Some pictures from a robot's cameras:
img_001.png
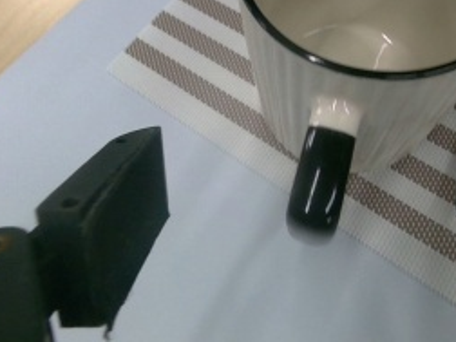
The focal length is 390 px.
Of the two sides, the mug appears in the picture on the right.
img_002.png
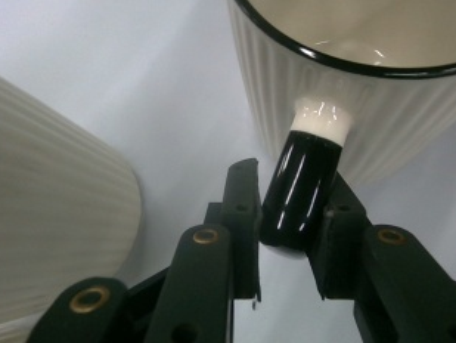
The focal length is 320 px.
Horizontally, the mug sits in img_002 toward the left.
